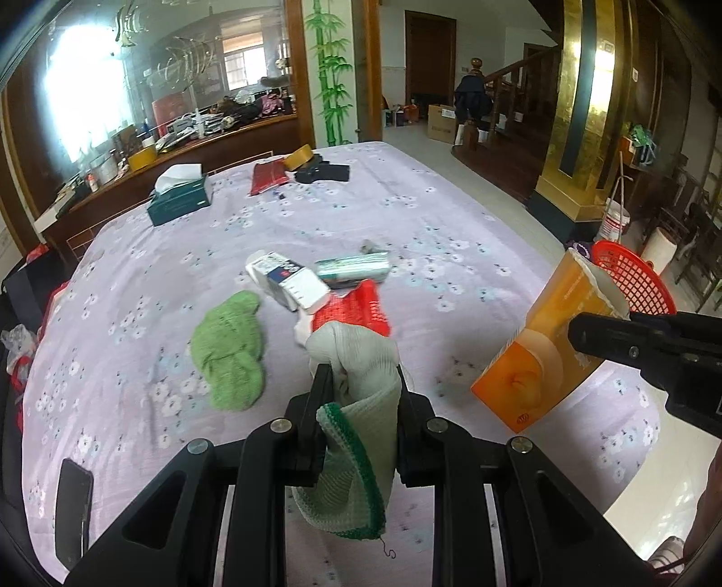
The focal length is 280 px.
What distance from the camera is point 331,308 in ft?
0.90

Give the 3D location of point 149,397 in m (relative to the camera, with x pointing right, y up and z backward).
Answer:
(-0.227, -0.105, -0.223)

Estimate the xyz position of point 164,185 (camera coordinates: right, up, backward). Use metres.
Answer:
(-0.428, 0.253, -0.461)

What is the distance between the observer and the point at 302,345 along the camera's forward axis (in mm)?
268

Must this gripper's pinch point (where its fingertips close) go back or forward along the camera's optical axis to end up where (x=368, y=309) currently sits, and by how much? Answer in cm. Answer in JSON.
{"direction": "forward", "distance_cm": 12.6}

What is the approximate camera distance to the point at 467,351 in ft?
0.82

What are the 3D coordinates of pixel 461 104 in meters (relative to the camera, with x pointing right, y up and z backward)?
(1.050, 2.009, -2.178)

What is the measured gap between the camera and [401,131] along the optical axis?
337.7cm

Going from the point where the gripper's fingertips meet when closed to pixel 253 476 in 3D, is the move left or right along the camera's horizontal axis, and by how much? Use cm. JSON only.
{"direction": "left", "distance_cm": 2.6}

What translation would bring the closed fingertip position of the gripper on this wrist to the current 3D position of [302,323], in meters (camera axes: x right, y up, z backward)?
(-0.054, 0.013, -0.133)

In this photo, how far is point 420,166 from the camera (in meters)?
0.56

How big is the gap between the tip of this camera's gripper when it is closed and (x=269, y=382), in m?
0.14

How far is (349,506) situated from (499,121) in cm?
364.6

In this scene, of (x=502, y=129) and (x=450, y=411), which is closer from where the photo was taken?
(x=450, y=411)

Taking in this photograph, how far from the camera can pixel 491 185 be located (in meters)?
2.16

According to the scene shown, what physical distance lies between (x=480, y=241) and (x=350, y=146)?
1.631 ft

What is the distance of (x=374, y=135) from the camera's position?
889mm

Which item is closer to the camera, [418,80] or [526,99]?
[526,99]

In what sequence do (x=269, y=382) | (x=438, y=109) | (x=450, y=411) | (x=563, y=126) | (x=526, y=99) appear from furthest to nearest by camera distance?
(x=438, y=109)
(x=526, y=99)
(x=563, y=126)
(x=269, y=382)
(x=450, y=411)

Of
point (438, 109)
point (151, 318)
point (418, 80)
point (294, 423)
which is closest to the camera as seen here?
point (294, 423)

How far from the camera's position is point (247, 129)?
2.301ft

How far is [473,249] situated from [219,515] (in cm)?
38.3

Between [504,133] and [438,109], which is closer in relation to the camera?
[504,133]

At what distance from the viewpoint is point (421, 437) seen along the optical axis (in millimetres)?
74

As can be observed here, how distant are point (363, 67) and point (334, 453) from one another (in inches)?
42.29

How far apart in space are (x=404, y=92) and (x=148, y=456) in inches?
196.03

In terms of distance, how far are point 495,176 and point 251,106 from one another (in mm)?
2275
